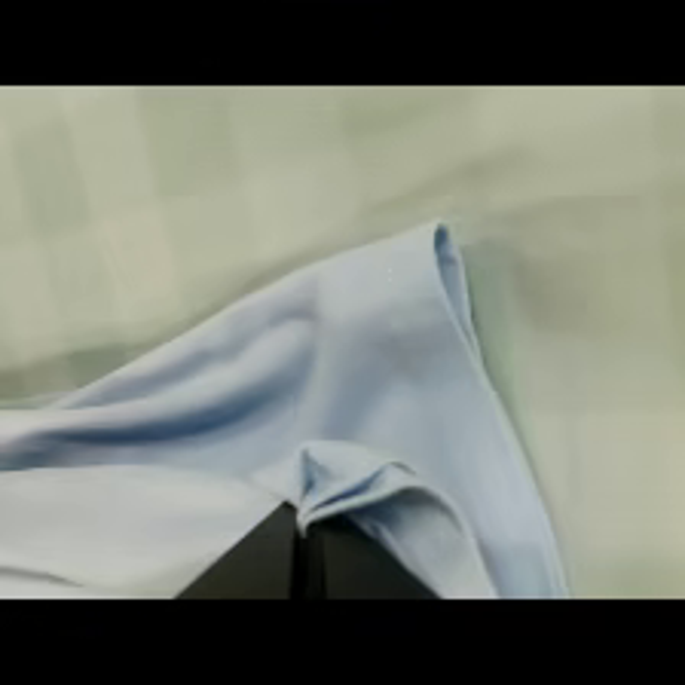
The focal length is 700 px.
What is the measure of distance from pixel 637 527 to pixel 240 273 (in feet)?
0.478

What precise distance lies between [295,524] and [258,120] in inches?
4.96

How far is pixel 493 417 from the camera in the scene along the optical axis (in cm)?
19.8

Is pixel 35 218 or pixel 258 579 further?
pixel 35 218

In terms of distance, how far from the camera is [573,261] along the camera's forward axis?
17.9cm

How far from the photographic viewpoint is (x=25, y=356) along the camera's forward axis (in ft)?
1.094

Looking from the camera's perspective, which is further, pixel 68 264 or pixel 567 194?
pixel 68 264

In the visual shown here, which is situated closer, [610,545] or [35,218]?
[610,545]

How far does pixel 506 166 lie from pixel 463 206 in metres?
0.015

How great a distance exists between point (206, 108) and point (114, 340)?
10.7cm

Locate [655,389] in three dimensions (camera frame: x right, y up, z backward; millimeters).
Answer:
(90, -2, -176)

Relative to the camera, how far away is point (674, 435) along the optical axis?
0.580 ft

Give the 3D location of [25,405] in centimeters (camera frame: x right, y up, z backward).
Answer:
(-13.3, -1.2, -34.4)

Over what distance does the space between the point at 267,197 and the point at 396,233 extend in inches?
1.85

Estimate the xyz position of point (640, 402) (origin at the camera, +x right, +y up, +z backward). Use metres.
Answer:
(0.088, -0.006, -0.179)

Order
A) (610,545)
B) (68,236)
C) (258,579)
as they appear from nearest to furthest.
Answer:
(258,579)
(610,545)
(68,236)

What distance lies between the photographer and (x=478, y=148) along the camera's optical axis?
0.184 metres

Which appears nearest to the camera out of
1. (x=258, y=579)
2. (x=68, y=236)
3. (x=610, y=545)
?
(x=258, y=579)

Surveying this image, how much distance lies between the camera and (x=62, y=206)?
28.5 cm

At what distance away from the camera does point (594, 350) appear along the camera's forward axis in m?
0.182

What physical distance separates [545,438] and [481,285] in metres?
0.047

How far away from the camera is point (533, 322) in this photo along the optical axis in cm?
18.9

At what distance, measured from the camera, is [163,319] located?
27.2cm
